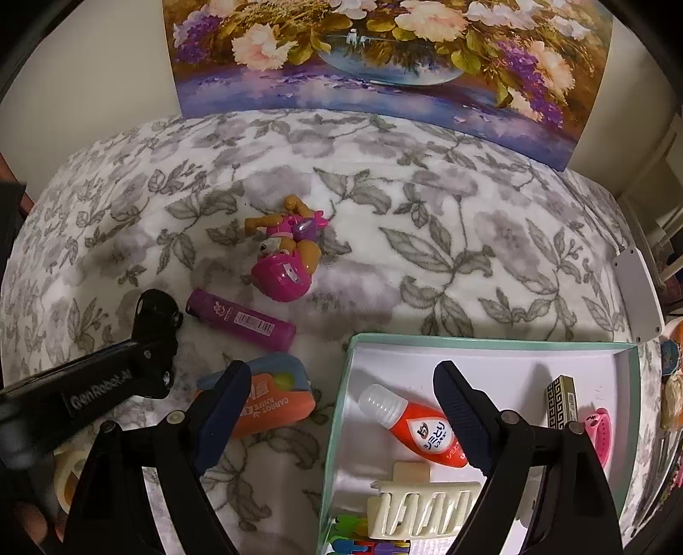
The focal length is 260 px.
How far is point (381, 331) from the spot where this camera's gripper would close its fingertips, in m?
0.044

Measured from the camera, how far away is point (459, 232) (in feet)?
0.638

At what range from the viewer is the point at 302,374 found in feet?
0.443

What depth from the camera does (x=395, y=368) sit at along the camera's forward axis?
0.497 feet

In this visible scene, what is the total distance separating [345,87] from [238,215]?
20.8 centimetres

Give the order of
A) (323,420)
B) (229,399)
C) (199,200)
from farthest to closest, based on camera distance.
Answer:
(199,200) > (323,420) > (229,399)

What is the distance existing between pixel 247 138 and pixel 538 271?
32.7cm

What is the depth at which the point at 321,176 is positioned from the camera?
200 millimetres

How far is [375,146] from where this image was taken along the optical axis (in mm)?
237

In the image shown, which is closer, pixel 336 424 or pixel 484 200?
pixel 336 424

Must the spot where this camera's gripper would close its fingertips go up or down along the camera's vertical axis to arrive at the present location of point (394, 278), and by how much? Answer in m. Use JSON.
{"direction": "up", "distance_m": 0.046}

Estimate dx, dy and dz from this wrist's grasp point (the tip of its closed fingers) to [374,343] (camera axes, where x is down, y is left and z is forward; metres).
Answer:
(-0.009, -0.018, 0.011)

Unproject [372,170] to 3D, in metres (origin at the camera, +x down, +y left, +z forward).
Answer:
(-0.113, -0.030, 0.221)

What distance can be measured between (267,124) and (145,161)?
0.580ft

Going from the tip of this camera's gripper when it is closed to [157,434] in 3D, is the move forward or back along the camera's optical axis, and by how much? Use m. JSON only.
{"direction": "back", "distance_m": 0.072}

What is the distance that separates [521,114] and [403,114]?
157 millimetres

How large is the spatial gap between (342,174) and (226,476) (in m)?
0.251

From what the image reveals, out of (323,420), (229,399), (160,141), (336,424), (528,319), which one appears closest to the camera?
(229,399)

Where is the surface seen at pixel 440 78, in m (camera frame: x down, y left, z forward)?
(-0.247, -0.115, 0.209)

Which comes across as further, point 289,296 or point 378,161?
point 378,161

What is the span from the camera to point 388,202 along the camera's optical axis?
0.666 feet

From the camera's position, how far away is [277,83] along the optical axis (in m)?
0.244

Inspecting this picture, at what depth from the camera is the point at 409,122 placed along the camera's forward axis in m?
0.261

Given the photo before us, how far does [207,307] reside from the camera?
15.7 centimetres

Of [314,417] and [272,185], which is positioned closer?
[314,417]

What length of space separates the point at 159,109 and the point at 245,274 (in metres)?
0.419

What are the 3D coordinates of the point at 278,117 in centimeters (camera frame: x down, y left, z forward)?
(-21.7, 7.6, 26.4)
